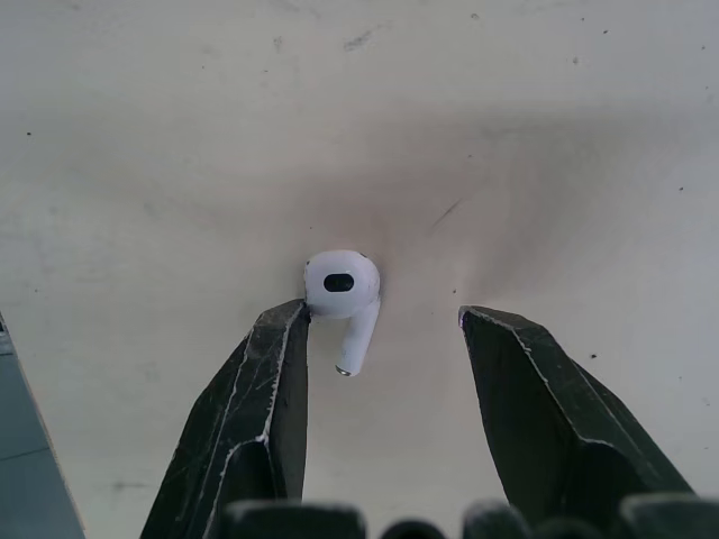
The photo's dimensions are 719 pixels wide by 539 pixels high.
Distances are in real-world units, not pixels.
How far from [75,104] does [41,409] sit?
0.253 ft

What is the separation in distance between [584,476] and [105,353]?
10.6 cm

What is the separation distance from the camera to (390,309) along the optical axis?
0.107 metres

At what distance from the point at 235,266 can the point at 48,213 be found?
0.136ft

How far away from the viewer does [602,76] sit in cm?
9.5

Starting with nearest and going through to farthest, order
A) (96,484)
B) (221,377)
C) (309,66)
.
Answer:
(221,377)
(309,66)
(96,484)

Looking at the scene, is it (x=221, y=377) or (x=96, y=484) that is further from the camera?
(x=96, y=484)

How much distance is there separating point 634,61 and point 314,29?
70mm

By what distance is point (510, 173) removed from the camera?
0.329ft

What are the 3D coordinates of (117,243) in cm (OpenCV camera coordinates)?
(-5.5, -0.6, 9.9)

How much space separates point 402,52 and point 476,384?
7.0 centimetres

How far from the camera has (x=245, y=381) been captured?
0.222 ft

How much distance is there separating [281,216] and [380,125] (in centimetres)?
3.0

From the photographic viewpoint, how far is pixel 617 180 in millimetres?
103

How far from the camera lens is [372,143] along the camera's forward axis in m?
0.096

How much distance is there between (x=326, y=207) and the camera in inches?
3.90

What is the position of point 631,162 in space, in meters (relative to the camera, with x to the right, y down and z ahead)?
(0.063, -0.026, 0.102)

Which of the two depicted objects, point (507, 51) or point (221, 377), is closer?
point (221, 377)

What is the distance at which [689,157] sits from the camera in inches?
4.05

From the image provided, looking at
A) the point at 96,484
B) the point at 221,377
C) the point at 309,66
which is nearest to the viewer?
the point at 221,377

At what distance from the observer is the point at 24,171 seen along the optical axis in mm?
92

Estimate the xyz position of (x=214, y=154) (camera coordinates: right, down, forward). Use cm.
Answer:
(-3.2, -2.5, 9.4)
